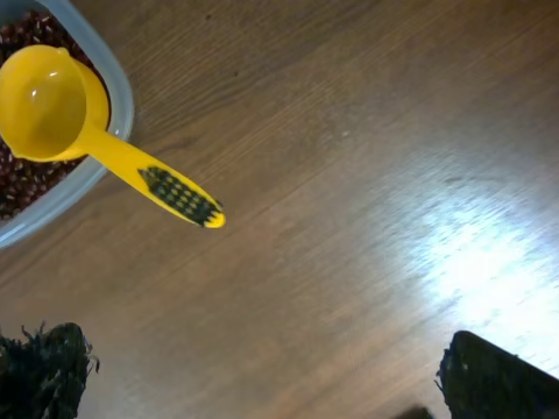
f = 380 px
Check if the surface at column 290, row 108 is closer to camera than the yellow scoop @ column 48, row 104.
No.
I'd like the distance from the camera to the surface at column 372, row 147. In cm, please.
It's roughly 29.4 cm from the lens.
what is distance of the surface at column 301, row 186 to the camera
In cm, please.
About 29.8 cm.
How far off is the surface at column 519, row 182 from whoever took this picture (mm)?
306 mm, roughly.
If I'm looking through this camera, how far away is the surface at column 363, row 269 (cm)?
The camera is 31.7 cm from the surface at column 363, row 269.
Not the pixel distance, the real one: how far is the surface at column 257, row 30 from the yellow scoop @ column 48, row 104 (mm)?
I'd say 148 mm.
